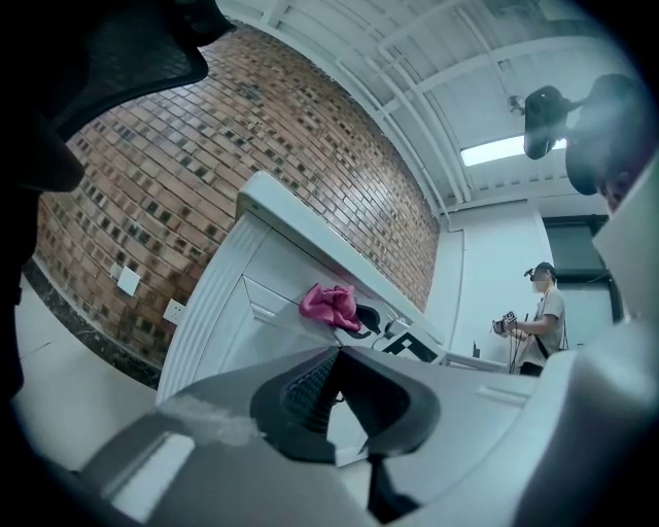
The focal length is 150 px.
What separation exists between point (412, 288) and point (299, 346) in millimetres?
1436

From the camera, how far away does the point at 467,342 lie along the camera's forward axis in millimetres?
1124

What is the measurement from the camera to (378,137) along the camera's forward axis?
123.1cm

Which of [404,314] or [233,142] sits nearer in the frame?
[404,314]

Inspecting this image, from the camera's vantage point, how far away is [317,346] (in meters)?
0.30

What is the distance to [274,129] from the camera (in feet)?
2.20

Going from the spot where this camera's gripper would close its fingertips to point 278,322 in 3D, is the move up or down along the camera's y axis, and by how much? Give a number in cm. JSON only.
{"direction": "down", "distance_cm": 4.4}

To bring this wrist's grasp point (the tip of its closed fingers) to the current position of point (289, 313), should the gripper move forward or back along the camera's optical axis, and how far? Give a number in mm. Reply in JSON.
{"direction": "forward", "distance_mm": 151}

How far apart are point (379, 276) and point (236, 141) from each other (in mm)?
887

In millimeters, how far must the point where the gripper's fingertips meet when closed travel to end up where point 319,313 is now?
130

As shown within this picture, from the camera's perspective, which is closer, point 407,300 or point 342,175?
point 407,300

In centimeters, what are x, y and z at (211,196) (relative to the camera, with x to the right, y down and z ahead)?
(-51.8, -29.8, 52.2)

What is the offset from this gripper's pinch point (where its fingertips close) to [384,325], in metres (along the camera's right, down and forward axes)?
(0.069, 0.038, 0.113)

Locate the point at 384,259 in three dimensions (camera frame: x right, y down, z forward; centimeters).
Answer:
(39.0, -5.0, 116.6)

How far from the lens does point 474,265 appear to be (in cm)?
145.1

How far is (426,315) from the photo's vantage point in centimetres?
156.8

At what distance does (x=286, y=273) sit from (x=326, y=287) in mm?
88

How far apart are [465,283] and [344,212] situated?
1.59 metres

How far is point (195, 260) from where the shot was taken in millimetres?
490

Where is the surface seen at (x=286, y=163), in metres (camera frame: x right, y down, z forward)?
(-0.253, -0.553, 0.721)

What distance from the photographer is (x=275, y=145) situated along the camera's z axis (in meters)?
0.68

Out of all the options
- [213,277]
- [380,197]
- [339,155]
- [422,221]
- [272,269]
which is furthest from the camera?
[422,221]

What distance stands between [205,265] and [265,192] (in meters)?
0.53

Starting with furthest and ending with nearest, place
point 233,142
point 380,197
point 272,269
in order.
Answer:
point 380,197
point 233,142
point 272,269

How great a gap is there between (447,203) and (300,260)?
2614 mm

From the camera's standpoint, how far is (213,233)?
0.53 metres
